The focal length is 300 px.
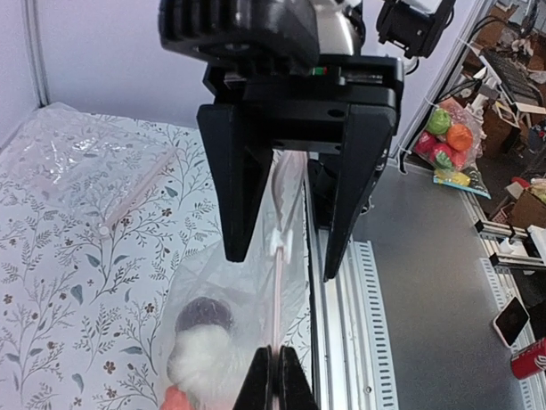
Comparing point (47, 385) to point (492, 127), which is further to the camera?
point (492, 127)

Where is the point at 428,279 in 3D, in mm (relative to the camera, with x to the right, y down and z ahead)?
(317, 151, 550)

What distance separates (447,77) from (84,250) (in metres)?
0.85

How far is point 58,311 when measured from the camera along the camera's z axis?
0.34m

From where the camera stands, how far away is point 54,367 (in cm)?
29.3

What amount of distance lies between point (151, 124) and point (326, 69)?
0.64 meters

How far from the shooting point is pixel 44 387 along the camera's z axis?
27.0cm

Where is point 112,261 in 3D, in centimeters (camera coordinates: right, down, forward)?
(-25.0, 8.8, 42.4)

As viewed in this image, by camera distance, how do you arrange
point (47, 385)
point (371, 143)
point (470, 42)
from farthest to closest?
point (470, 42)
point (47, 385)
point (371, 143)

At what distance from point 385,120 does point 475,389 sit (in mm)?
564

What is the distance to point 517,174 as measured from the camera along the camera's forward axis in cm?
281.4

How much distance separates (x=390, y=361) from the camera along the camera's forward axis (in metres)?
0.42

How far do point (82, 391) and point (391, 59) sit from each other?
1.514 ft

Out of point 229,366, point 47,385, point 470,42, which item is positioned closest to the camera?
point 229,366

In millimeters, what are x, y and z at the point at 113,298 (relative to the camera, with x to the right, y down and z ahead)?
(-232, 135, 387)

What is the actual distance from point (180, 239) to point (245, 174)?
0.35m

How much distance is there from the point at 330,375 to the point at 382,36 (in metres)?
0.51

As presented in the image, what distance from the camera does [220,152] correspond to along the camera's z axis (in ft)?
0.47

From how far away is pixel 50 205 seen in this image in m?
0.45

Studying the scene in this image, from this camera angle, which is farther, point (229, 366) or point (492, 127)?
point (492, 127)

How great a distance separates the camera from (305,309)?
45.2 cm

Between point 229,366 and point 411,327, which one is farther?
point 411,327

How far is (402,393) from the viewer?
0.38 m
